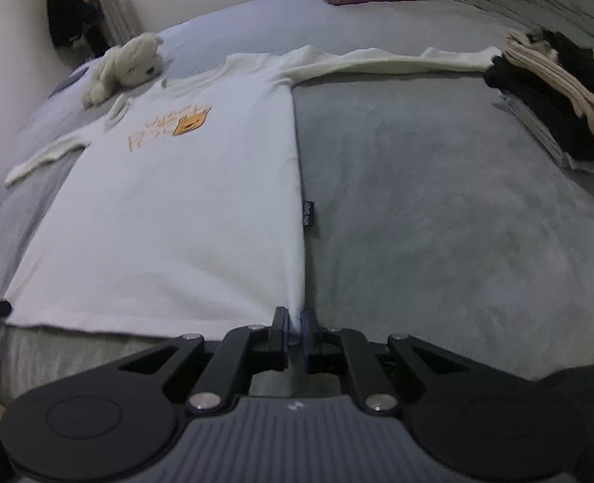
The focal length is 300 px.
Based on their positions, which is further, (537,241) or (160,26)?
(160,26)

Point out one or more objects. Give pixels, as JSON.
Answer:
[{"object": "dark hanging garment", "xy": [73, 18]}]

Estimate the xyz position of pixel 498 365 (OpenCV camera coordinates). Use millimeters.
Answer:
(117, 71, 135)

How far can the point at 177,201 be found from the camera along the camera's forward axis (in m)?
0.262

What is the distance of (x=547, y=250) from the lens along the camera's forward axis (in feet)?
0.544

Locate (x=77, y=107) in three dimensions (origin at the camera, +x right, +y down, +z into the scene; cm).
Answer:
(-64.2, -39.4, 64.2)

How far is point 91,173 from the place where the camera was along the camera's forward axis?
342 millimetres

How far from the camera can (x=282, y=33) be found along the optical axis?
1.837 ft

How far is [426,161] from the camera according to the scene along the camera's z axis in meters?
0.238

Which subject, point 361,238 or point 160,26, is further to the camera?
point 160,26

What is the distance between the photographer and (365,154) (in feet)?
0.836

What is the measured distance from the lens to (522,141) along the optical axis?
0.771 ft

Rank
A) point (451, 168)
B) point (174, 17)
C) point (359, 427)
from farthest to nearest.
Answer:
point (174, 17)
point (451, 168)
point (359, 427)

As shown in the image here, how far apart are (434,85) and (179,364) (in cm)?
38.9

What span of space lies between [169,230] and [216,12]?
138.6cm

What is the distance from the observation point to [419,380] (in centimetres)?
6.3

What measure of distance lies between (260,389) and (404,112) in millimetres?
289

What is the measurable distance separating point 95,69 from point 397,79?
77.9 centimetres
